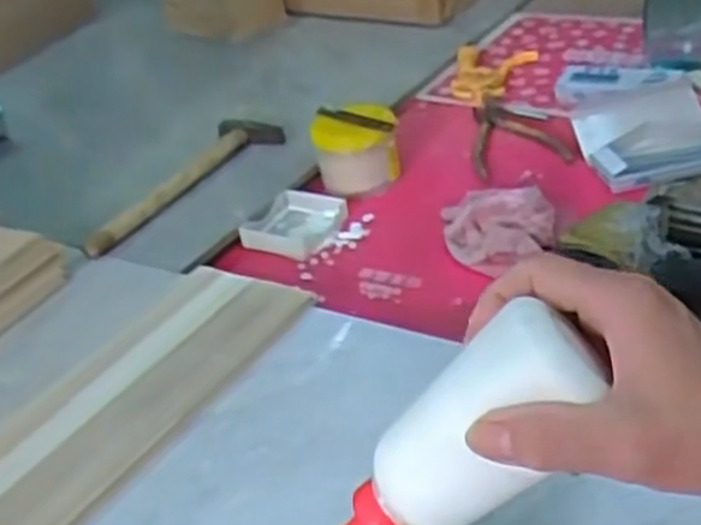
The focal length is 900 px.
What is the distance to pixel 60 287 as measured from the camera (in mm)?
757

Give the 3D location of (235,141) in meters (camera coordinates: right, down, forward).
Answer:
(-0.117, -0.124, 0.929)

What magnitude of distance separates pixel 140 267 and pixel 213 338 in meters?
0.15

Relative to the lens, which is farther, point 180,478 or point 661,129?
point 661,129

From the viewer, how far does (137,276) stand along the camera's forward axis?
747mm

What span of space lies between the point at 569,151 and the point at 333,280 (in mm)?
272

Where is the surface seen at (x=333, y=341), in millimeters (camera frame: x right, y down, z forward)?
(-11, 55, 624)

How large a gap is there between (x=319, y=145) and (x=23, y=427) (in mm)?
368

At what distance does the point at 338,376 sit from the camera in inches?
23.71

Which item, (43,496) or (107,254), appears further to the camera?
(107,254)

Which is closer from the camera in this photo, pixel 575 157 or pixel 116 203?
pixel 575 157

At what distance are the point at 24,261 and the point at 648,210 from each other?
49.1cm

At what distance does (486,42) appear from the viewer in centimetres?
113.2

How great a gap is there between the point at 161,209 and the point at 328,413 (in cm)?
34.0

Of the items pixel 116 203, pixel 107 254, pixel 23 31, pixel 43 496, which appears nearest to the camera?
pixel 43 496

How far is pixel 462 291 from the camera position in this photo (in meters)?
0.68

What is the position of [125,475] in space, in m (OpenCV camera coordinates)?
(-0.134, 0.128, 0.550)

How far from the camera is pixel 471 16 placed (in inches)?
44.61

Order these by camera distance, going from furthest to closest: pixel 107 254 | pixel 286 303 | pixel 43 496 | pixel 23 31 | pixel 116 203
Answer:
pixel 23 31, pixel 116 203, pixel 107 254, pixel 286 303, pixel 43 496

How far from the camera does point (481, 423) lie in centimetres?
33.8

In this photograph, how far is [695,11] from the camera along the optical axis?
3.608 ft

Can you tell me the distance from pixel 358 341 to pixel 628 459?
322 millimetres

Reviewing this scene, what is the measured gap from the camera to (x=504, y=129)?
903 millimetres
